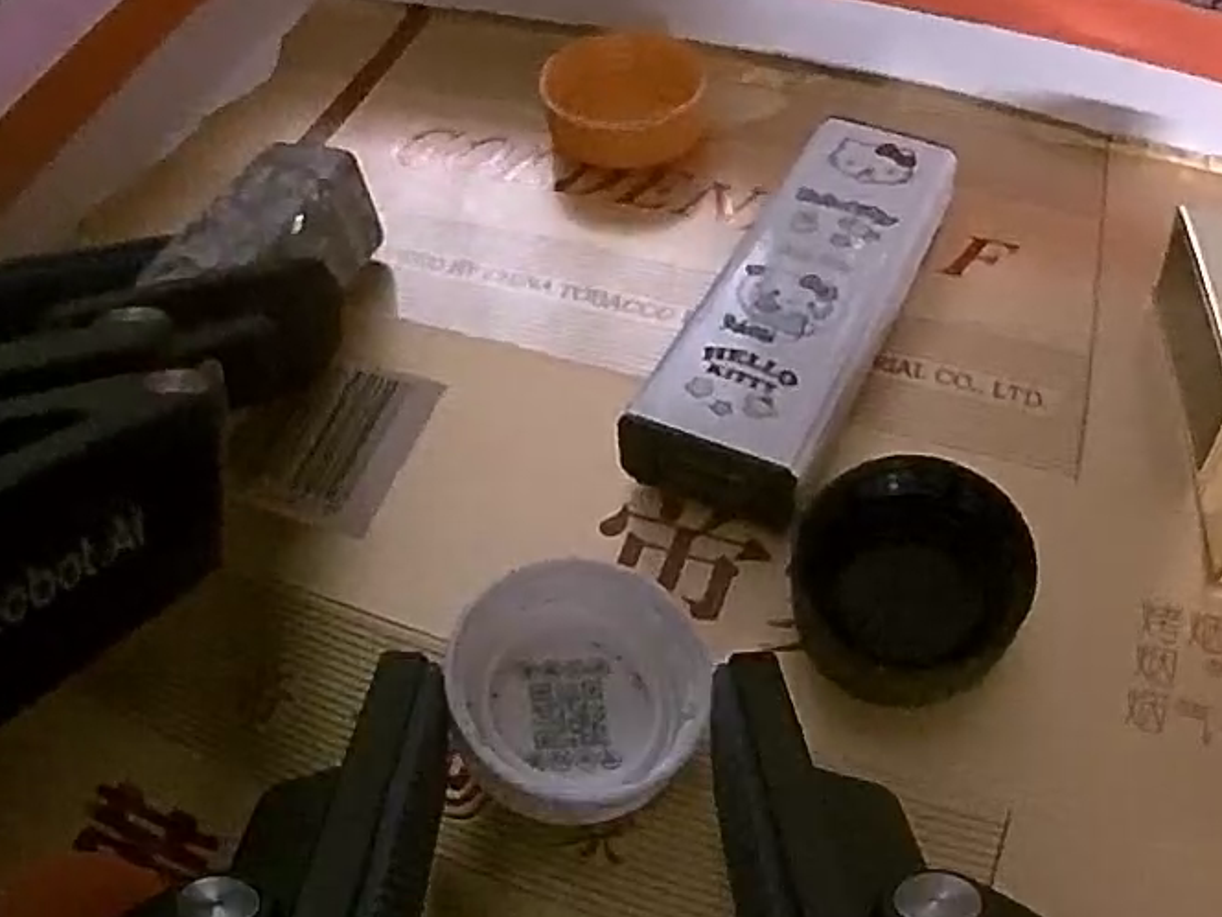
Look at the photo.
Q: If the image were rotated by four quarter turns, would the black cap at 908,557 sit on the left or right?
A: Right
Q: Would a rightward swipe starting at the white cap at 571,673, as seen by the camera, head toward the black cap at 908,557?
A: Yes
